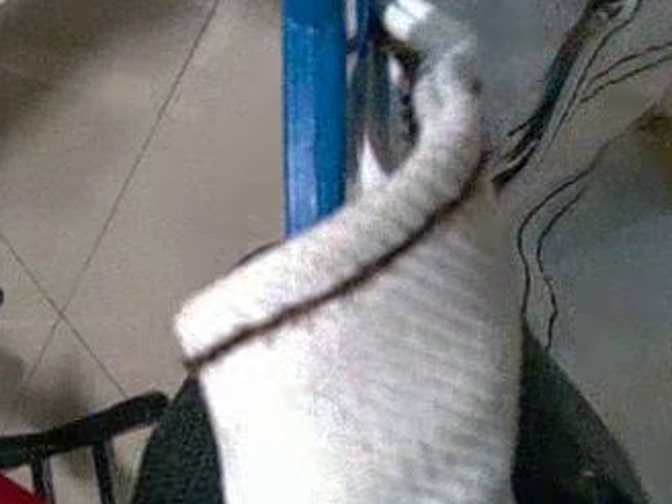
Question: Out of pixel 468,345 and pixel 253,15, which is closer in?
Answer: Pixel 468,345

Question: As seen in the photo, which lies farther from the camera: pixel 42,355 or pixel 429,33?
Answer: Pixel 42,355

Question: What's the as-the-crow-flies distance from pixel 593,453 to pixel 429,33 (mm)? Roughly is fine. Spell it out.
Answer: Thirty-nine millimetres

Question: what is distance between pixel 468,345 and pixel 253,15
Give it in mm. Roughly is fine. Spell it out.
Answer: Nine hundred eighty-eight millimetres

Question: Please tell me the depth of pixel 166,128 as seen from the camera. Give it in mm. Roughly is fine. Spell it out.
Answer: One thousand seventy-three millimetres

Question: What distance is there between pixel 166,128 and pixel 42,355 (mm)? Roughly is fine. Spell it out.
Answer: Three hundred ninety-eight millimetres

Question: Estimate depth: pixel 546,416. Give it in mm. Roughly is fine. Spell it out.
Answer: Seventy-three millimetres

